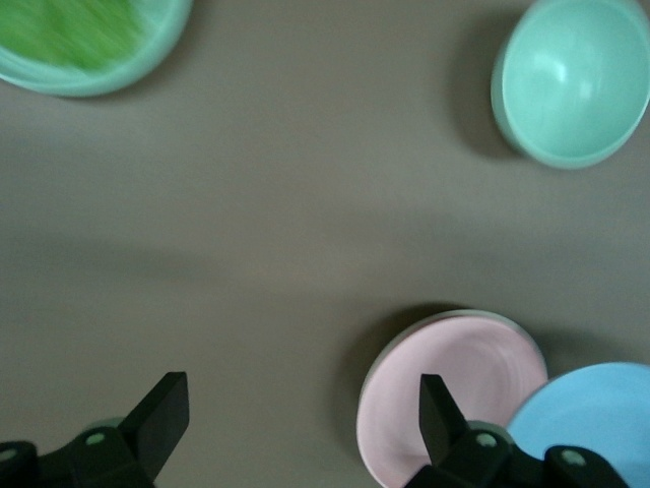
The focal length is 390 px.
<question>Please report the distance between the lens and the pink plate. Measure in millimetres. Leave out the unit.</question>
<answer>385</answer>
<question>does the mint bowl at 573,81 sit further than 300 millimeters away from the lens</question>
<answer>yes</answer>
